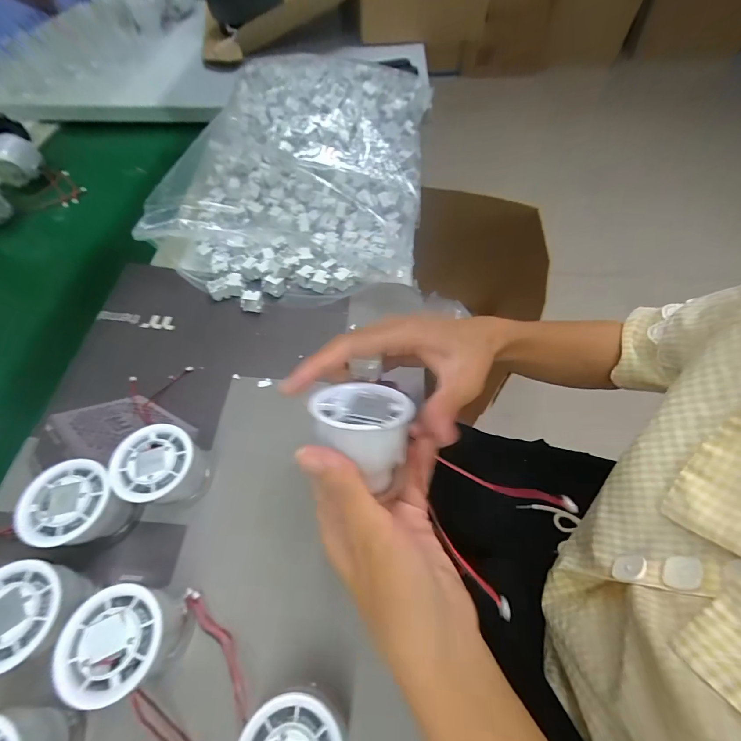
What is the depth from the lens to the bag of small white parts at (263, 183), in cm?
45.1
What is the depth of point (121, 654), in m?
0.202
